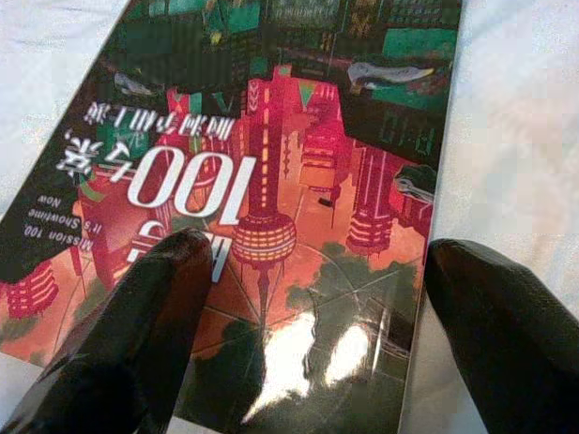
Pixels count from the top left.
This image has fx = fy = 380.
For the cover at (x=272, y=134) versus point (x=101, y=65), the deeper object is point (x=101, y=65).
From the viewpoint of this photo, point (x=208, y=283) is 104 millimeters away.
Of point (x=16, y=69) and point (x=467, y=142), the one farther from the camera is point (x=16, y=69).
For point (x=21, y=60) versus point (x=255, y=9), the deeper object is point (x=21, y=60).
